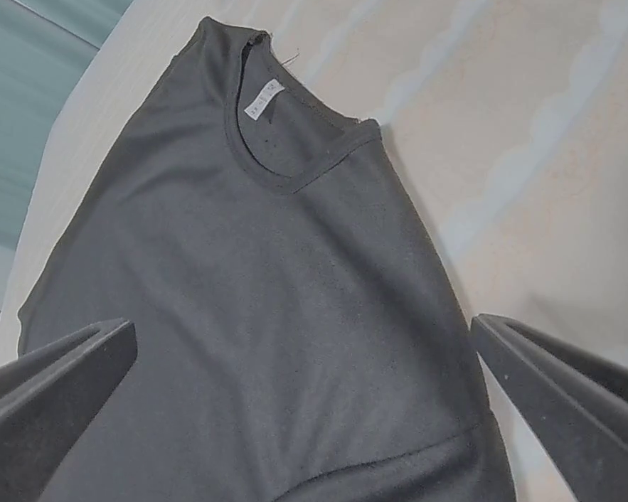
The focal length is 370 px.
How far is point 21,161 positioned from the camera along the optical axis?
65.34 inches

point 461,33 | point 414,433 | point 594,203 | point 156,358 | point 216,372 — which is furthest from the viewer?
point 156,358

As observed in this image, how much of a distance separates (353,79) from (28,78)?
1.88 meters

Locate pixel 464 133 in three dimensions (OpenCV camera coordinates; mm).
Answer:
(68, -50, 153)

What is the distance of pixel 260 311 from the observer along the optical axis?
205 millimetres

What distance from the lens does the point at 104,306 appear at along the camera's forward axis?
340 millimetres

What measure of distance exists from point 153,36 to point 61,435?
69.2cm

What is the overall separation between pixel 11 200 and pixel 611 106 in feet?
8.69

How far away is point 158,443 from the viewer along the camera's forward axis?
0.769 feet

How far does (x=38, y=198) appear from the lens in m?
0.91

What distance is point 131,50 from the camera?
655mm

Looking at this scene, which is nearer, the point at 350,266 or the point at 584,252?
the point at 584,252

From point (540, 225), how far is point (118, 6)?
5.678ft

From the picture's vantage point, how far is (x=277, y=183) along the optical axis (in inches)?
8.61

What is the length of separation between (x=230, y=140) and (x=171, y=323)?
14.0 cm

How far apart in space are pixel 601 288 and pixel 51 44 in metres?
1.91

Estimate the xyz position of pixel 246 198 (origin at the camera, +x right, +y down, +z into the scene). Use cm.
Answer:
(-4.4, -3.3, 23.6)

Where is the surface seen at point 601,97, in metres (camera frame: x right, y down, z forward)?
(0.113, -0.051, 0.113)

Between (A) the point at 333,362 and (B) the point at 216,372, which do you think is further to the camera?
(B) the point at 216,372

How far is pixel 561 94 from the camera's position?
0.12m

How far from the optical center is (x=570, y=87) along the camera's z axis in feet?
0.40

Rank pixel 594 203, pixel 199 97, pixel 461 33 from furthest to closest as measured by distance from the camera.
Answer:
1. pixel 199 97
2. pixel 461 33
3. pixel 594 203

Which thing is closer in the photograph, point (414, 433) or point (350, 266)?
point (414, 433)
